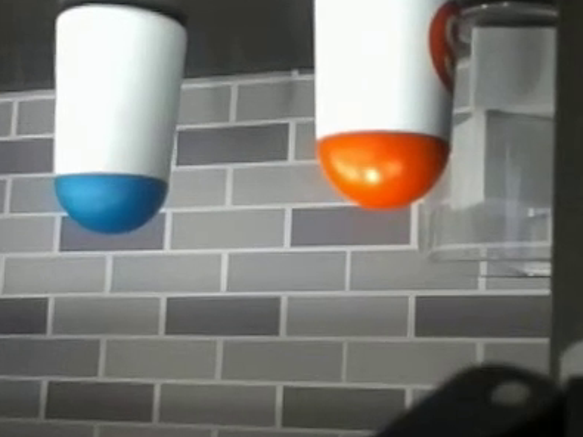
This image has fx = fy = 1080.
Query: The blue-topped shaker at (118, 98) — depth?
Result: 316 millimeters.
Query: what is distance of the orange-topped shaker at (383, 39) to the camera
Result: 240 millimeters, roughly.
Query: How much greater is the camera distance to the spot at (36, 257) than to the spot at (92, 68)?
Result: Depth difference is 94 millimeters.
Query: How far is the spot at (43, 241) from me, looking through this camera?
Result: Close to 407 millimeters.
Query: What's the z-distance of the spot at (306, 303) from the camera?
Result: About 355 millimeters.
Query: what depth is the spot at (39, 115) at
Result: I'd estimate 414 millimeters.
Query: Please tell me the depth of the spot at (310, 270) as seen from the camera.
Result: Depth: 355 millimeters.
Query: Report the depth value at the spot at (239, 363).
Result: The camera is 366 millimeters from the spot at (239, 363).
